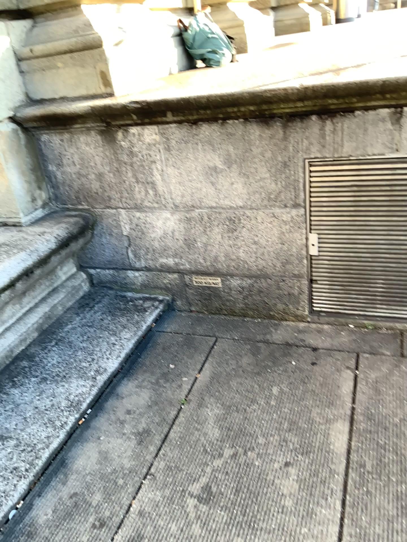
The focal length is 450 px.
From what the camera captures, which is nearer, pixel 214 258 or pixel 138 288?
pixel 214 258

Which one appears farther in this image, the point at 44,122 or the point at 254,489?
the point at 44,122

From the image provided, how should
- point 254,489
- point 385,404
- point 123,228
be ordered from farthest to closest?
point 123,228, point 385,404, point 254,489

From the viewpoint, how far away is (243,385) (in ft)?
7.16

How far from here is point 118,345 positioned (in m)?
2.43

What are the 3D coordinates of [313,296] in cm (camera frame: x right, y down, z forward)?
(61, 17, 245)

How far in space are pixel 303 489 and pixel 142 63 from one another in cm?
222

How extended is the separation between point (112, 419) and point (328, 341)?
1179mm

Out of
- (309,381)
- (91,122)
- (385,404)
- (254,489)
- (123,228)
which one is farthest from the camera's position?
(123,228)

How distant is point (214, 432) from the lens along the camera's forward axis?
1.95m

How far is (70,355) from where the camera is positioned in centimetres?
239

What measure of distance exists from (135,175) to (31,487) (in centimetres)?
158

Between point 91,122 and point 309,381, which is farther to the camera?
point 91,122

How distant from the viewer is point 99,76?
92.0 inches

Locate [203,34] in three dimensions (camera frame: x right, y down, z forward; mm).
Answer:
(6, -1540, 2984)

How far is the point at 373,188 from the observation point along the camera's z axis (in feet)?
6.74

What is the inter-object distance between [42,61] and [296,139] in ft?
4.80

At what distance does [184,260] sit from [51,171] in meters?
0.97

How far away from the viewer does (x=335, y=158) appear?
2.05 meters

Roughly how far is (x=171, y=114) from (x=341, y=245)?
1058mm

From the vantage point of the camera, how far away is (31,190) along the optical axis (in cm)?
254

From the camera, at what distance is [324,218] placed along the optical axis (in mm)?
2211

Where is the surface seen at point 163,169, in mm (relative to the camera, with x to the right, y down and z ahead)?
(-212, -516, 2414)
